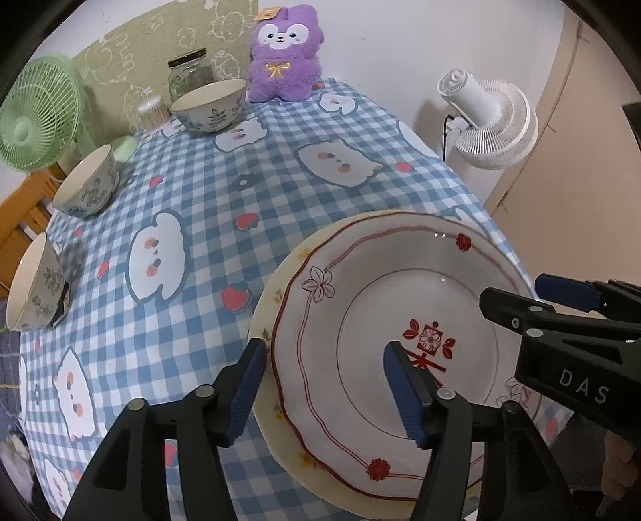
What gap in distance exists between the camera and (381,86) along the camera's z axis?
0.479 meters

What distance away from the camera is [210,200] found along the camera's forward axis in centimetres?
23.7

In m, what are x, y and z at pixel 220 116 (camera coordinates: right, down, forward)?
(-0.145, -0.230, 0.268)

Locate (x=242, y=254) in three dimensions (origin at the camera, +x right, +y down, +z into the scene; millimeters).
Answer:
(-70, -22, 204)

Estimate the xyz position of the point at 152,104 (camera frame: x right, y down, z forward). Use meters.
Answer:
(-0.318, -0.325, 0.284)

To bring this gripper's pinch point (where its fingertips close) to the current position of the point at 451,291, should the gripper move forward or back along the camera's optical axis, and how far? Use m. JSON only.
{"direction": "forward", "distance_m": 0.027}

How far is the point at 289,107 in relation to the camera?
1.129 feet

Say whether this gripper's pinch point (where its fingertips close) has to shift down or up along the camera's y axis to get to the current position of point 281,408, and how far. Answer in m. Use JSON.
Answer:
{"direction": "down", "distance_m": 0.028}

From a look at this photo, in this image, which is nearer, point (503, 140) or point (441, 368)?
point (441, 368)

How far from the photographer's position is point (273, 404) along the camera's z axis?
111 millimetres

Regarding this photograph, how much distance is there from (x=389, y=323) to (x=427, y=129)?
2.536 feet

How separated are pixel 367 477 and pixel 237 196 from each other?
26.3 cm

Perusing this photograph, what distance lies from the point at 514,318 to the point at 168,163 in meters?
0.417

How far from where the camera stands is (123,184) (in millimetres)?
267

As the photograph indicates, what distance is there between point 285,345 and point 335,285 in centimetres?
4.6

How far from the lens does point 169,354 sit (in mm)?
162

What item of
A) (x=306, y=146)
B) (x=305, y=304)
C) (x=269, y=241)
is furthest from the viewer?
(x=306, y=146)

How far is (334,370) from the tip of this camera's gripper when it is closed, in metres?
0.017

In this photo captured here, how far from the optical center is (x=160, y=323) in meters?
0.174

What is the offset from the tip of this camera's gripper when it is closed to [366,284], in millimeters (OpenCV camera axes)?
(28, -32, 25)

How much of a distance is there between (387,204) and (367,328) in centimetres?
13.9

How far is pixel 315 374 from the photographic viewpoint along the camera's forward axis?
12.1cm

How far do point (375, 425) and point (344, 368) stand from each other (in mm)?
38

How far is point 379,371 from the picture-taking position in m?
0.137

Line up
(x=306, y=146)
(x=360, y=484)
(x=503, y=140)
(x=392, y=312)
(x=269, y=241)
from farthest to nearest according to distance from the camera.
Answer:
(x=503, y=140), (x=306, y=146), (x=269, y=241), (x=392, y=312), (x=360, y=484)

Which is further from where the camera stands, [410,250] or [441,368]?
[410,250]

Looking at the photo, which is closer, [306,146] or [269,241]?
[269,241]
